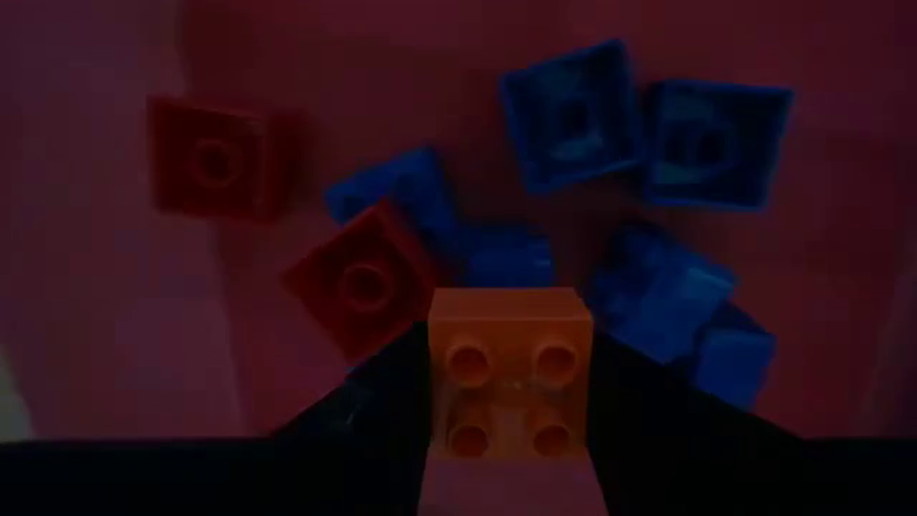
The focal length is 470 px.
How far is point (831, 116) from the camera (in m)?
0.140
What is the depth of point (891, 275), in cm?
15.4
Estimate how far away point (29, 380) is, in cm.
18.3
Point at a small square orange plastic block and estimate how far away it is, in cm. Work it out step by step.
Location: (512, 371)
Opposite edges: (510, 290), (510, 457)
Apparent span = 457 − 290 = 167 px
True span ≈ 3.4 cm
Depth = focal length × true span / apparent span = 470 × 3.4 / 167 = 9.6 cm
